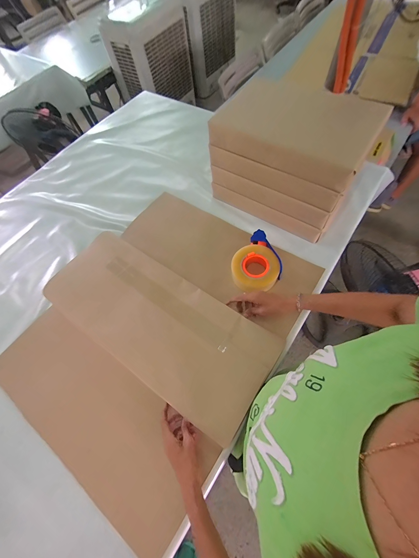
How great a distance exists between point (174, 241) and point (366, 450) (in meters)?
0.59

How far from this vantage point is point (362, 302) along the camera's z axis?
1.423ft

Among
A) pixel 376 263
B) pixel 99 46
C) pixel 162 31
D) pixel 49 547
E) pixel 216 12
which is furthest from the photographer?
pixel 99 46

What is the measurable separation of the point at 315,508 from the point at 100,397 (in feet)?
1.56

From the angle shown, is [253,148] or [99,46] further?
[99,46]

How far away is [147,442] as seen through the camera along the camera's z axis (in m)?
0.49

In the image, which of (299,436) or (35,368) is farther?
(35,368)

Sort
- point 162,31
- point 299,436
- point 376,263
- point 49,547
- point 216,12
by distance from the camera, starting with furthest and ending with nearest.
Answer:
point 216,12 → point 162,31 → point 376,263 → point 49,547 → point 299,436

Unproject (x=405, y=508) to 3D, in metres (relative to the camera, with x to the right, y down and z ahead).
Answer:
(0.124, 0.145, 0.143)

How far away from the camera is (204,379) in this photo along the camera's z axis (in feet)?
1.61

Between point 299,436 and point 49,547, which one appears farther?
point 49,547

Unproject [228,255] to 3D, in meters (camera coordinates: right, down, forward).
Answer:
(0.056, -0.067, 0.646)

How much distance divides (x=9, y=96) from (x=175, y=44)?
3.241 ft

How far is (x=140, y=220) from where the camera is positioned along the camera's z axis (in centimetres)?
73.7

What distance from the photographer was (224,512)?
0.49 metres

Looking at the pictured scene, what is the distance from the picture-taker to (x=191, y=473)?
15.84 inches

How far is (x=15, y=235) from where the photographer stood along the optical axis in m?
0.80

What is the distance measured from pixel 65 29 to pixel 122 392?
2.37 metres

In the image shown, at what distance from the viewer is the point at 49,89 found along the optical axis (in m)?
1.32

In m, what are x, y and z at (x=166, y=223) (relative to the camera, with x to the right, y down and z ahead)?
(-0.130, -0.167, 0.683)

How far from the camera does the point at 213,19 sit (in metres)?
1.40

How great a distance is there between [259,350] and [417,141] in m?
1.49

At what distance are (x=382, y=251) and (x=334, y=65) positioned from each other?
57.6 cm
